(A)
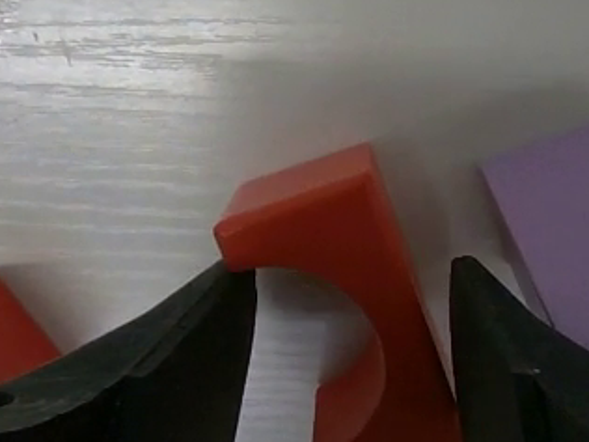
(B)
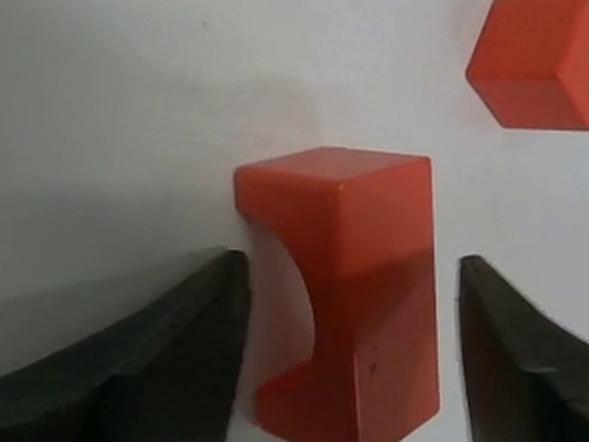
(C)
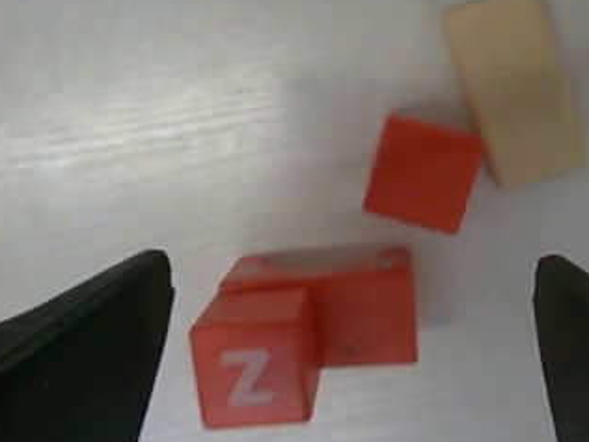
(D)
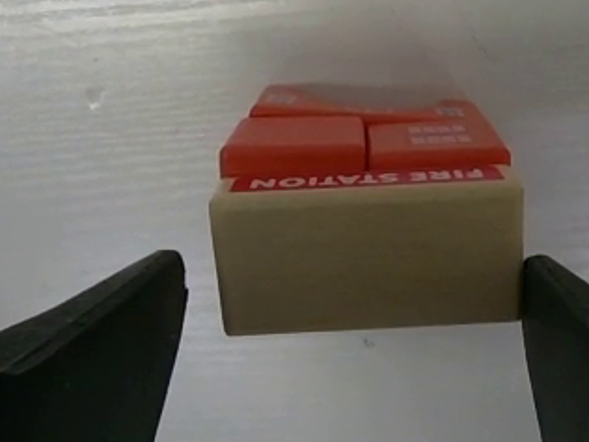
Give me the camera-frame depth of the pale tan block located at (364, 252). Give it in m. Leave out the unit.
0.137
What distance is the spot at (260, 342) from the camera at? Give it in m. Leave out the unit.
0.232
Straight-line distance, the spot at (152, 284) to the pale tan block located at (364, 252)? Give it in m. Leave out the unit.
0.039
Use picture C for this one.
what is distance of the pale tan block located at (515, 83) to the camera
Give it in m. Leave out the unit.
0.214
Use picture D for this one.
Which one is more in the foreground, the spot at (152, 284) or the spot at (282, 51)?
spot at (152, 284)
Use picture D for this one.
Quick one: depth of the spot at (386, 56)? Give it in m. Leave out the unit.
0.198
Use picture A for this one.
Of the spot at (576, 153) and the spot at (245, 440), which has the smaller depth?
spot at (576, 153)
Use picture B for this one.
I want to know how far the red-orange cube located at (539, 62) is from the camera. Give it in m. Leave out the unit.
0.193
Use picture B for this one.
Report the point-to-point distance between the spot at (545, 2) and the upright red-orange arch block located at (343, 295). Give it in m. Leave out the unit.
0.119
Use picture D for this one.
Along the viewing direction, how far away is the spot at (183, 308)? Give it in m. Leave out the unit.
0.156
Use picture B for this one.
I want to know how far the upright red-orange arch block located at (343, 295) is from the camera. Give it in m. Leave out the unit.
0.136
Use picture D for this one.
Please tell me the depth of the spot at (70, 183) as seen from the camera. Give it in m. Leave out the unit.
0.219
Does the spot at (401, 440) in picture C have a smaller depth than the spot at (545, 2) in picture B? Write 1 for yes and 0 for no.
0
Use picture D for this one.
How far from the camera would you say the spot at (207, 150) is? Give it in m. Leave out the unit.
0.212
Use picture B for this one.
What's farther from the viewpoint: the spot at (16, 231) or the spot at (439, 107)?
spot at (439, 107)
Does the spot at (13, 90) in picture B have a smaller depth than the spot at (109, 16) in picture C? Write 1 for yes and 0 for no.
1
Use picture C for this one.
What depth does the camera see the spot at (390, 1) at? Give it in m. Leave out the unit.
0.228
